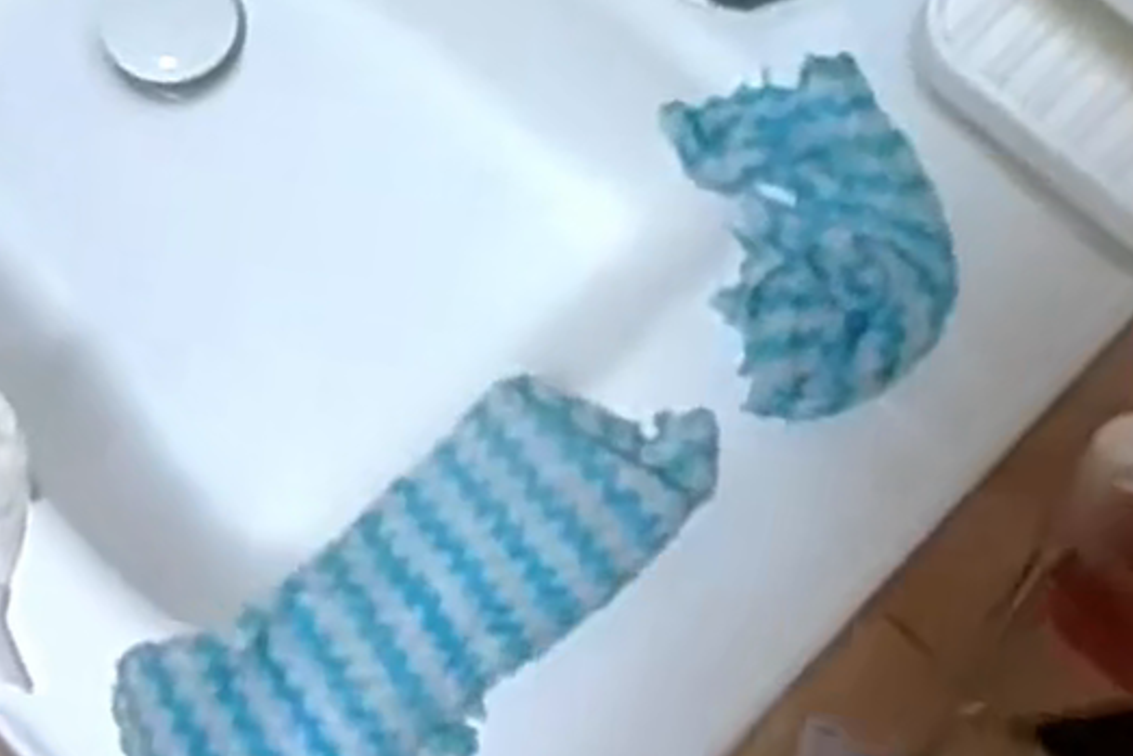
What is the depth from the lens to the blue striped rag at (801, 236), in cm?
59.6
